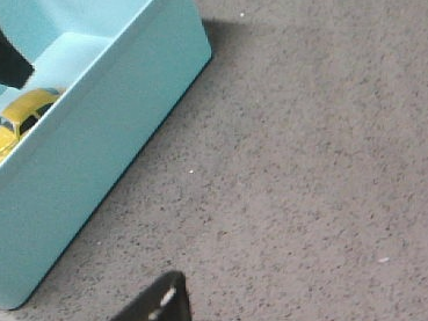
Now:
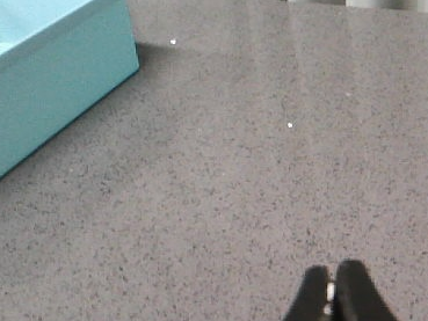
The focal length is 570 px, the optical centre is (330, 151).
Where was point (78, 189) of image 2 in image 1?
[177, 218]
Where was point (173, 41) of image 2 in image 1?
[242, 13]
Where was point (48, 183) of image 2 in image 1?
[145, 212]
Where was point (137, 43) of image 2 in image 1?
[204, 21]
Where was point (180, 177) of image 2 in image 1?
[280, 198]
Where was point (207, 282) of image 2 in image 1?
out of view
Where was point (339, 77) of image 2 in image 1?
out of view
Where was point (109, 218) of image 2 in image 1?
[215, 254]
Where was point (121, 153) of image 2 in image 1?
[212, 169]
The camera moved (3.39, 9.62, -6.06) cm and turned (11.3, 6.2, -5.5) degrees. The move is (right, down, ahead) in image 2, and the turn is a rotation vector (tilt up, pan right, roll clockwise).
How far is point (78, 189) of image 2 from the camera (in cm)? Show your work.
In image 1: (177, 218)
Lens distortion: small
Without the rotation = (177, 218) rotated by (-11.3, -6.2, 5.5) degrees = (88, 321)
Shift in y = 321 - 189 = 132 px
Pixels from centre = 321 - 151 = 170 px
Depth = (focal length × move down - pixels from centre × move ahead) / shift = (570 × 9.62 - 170 × (-6.06)) / 132 = (5483.4 - (-1030.2)) / 132 = 6513.6 / 132 = 49.3 cm
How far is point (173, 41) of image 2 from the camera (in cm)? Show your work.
In image 1: (242, 13)
Lens distortion: small
Without the rotation = (242, 13) rotated by (-11.3, -6.2, 5.5) degrees = (189, 116)
Shift in y = 116 - 41 = 75 px
Pixels from centre = 116 - 151 = -35 px
Depth = (focal length × move down - pixels from centre × move ahead) / shift = (570 × 9.62 - (-35) × (-6.06)) / 75 = (5483.4 - 212.1) / 75 = 5271.3 / 75 = 70.3 cm
